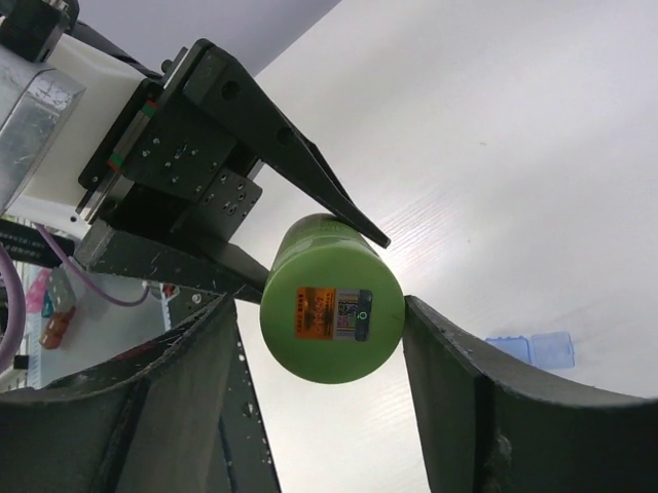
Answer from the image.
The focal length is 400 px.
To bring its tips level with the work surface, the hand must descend 290 millimetres.
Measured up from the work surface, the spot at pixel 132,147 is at 341 millimetres.
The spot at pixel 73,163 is 351 millimetres above the work surface.
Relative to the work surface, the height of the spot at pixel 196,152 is 314 millimetres.
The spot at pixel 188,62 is 342 millimetres above the work surface.
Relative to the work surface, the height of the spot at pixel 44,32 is 385 millimetres.
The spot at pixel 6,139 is 383 millimetres above the work surface.
